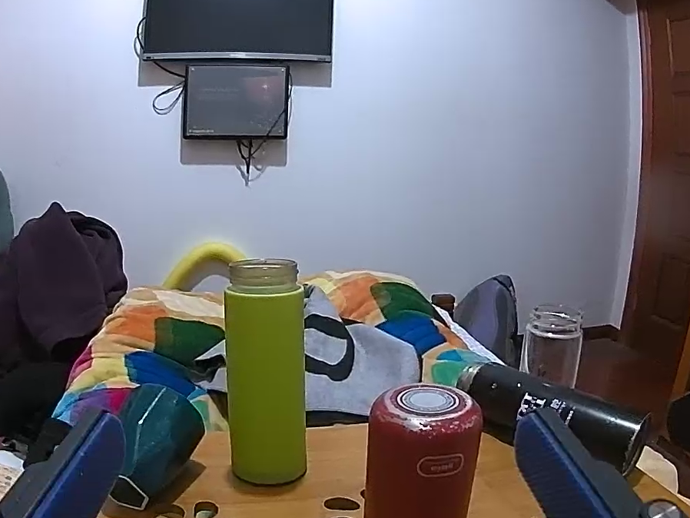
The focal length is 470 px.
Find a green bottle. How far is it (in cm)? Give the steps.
Position in the image: (263, 299)
Opposite edges: (227, 372), (303, 371)
Apparent size = √((303 − 227)² + (372 − 371)²) = 76 px
Physical size ≈ 5.9 cm
Depth = focal length × physical size ÷ apparent size = 470 × 5.9 ÷ 76 = 36.5 cm
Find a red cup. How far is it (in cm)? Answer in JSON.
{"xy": [426, 431], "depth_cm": 21.4}
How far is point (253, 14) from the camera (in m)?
1.633
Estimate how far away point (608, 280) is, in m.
2.351
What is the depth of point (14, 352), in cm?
85.9
